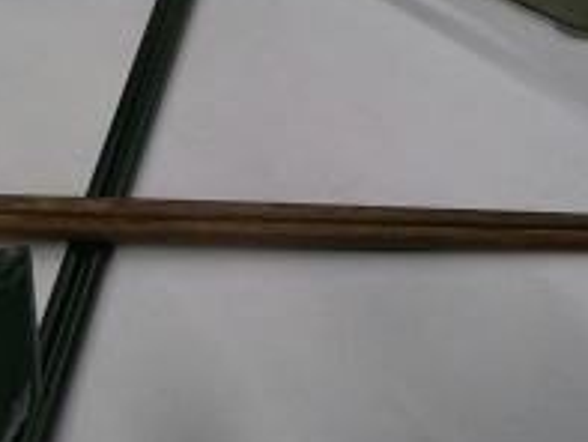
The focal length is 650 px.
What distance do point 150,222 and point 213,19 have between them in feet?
0.342

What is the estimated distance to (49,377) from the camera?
0.146 metres

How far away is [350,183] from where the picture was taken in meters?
0.183

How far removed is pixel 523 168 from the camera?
0.594 feet

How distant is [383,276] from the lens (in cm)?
16.1

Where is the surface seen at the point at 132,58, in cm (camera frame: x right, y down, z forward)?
(-5.7, -5.8, 22.9)

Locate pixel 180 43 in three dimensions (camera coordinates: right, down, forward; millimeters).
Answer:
(-41, -64, 232)

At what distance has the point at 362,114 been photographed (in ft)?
0.658

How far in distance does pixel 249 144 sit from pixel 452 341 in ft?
0.279

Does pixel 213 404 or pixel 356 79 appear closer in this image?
pixel 213 404

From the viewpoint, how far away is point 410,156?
0.616 feet

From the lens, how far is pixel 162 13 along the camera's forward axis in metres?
0.240

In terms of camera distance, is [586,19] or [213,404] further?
[586,19]

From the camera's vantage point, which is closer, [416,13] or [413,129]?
[413,129]

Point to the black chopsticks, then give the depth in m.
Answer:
(117, 162), 0.191 m

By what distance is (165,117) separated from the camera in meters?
0.207

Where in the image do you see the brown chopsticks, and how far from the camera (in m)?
[270, 222], 0.167 m

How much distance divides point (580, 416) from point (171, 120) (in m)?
0.140

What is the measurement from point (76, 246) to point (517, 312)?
0.113 m
